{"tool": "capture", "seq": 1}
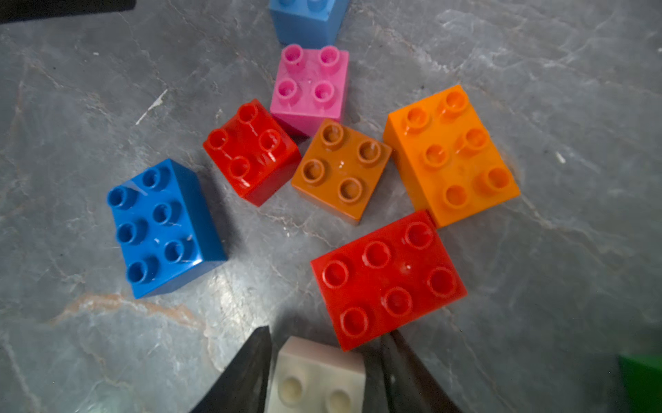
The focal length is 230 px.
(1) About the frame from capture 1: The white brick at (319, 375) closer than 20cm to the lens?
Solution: yes
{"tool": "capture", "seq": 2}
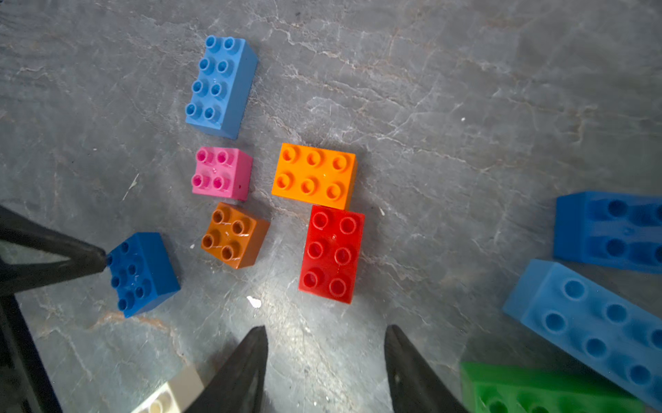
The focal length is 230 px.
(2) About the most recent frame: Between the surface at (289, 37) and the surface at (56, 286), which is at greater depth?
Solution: The surface at (56, 286) sits farther back.
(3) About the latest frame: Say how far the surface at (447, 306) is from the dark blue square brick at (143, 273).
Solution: 20.0cm or so.
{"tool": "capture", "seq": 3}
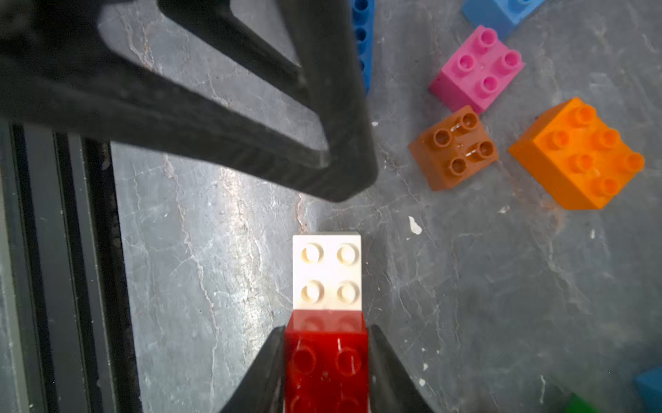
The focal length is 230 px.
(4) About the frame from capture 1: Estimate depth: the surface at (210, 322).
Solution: The depth is 10.6cm.
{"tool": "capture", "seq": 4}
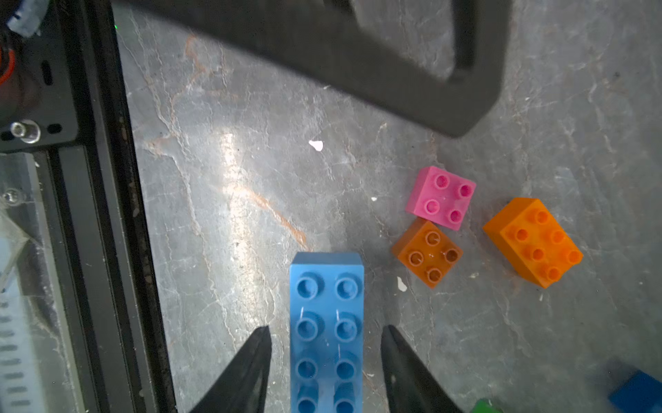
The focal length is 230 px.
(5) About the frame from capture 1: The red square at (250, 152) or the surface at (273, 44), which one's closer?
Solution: Pretty sure it's the red square at (250, 152).
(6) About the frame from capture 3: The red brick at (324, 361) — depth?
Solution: Approximately 8.6cm.
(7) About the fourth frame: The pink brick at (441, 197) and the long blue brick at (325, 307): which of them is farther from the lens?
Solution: The farther one is the pink brick.
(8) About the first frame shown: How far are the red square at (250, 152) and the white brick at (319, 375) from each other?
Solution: About 8.4cm.
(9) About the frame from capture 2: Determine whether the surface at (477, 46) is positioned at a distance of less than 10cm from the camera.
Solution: no
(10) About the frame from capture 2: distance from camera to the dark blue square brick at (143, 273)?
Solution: 16.2cm, roughly.
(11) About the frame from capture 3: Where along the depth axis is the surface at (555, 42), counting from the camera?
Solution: Around 14.2cm.
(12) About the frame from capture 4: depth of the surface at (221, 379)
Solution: Looks like 6.7cm.
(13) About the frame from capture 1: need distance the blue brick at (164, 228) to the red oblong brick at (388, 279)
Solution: About 9.2cm, straight-line.
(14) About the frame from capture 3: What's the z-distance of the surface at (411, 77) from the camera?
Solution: Approximately 14.5cm.
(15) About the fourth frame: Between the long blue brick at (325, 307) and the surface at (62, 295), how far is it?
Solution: Around 22.1cm.
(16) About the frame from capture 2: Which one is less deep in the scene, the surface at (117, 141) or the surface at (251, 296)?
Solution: It looks like the surface at (251, 296) is nearer.
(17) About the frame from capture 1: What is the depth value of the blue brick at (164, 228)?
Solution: Maybe 9.7cm.
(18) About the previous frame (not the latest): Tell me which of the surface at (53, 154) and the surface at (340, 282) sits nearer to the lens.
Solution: The surface at (340, 282) is in front.
